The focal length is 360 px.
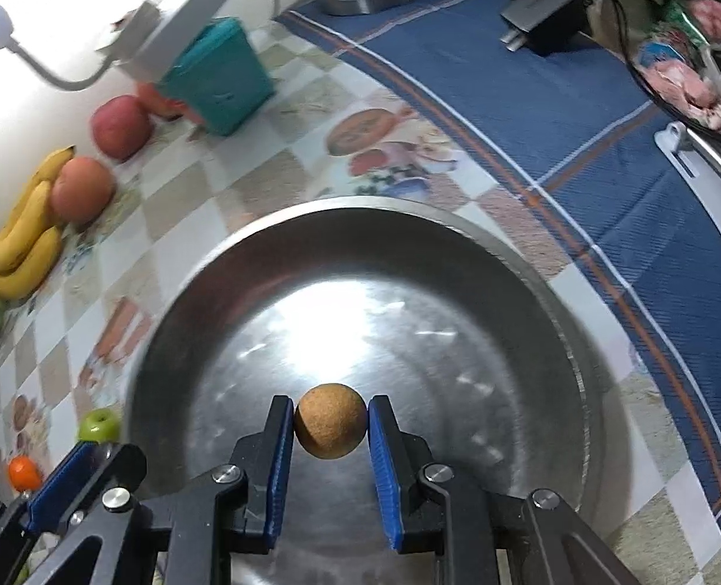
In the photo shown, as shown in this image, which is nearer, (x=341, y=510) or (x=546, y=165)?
(x=341, y=510)

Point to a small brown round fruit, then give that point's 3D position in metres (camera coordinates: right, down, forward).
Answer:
(330, 429), at (-0.010, 0.046, 0.114)

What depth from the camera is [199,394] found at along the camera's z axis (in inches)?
7.55

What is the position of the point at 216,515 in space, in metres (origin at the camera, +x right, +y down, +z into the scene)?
(-0.028, 0.044, 0.057)

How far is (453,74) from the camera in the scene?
0.237m

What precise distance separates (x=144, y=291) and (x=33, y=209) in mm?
220

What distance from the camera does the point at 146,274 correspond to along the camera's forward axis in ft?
0.800

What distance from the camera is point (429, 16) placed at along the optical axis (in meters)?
0.280

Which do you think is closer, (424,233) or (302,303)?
(424,233)

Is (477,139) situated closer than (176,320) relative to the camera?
No

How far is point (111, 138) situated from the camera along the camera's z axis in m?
0.295

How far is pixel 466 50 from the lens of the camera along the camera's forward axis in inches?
9.68

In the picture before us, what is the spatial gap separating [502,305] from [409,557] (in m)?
0.125

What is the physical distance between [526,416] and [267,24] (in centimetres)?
49.4

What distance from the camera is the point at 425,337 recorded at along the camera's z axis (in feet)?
0.569

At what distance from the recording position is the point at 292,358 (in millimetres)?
188

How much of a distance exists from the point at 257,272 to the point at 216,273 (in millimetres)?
24

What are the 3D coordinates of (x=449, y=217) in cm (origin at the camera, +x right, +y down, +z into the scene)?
(4.0, -3.4, 15.6)
